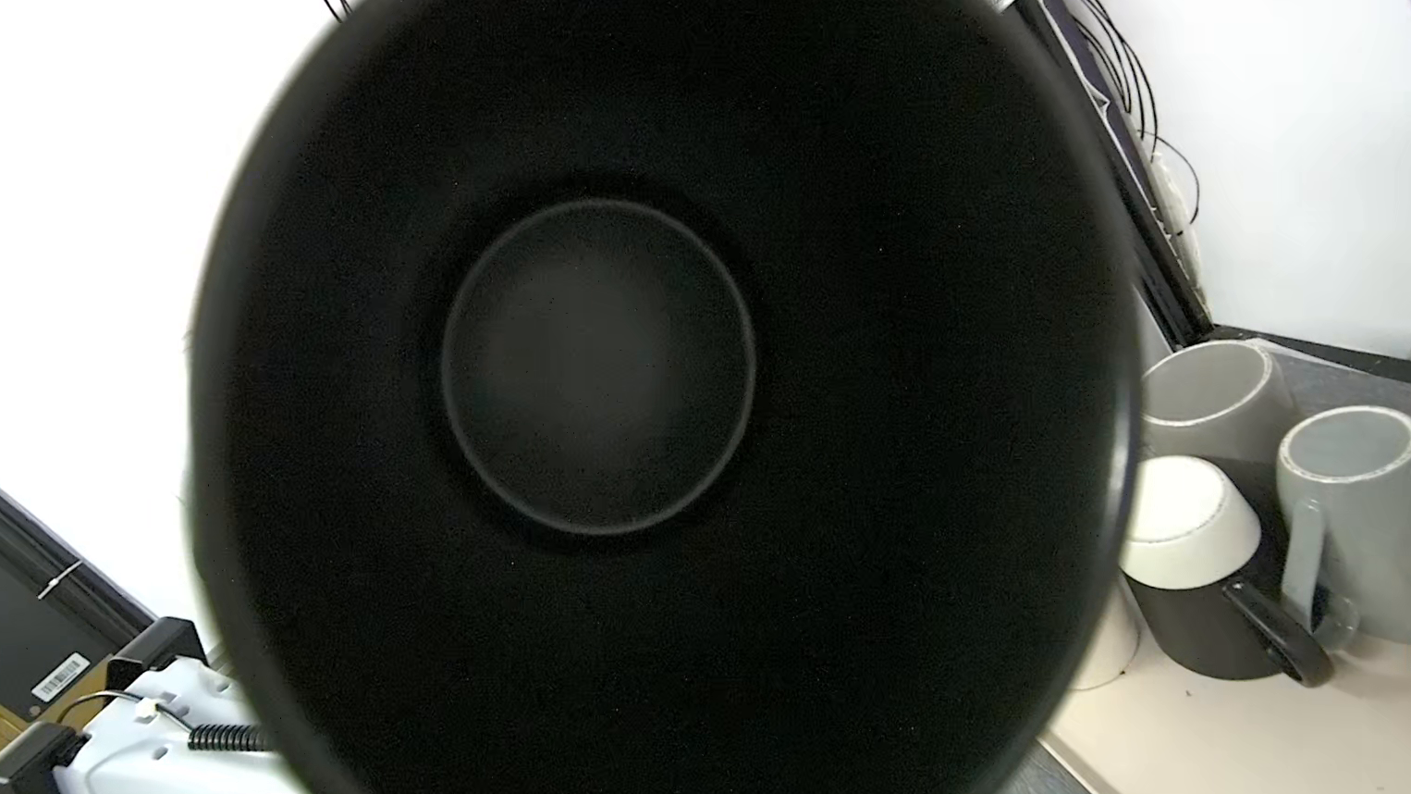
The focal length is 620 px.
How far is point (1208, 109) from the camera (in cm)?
50.3
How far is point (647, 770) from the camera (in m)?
0.07
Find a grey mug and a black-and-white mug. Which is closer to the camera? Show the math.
Grey mug: pixel (1380, 490), depth ≈ 30.2 cm
Black-and-white mug: pixel (1201, 552), depth ≈ 34.5 cm
Depths: 30.2 < 34.5
Answer: grey mug
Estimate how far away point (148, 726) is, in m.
0.29
